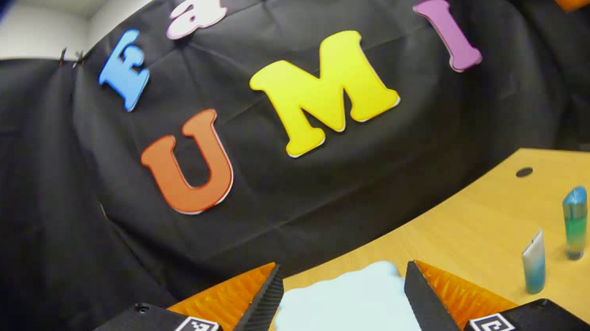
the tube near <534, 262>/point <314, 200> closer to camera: tube near <534, 262>
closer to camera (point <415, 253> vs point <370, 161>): point <415, 253>
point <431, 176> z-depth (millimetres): 603
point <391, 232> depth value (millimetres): 616
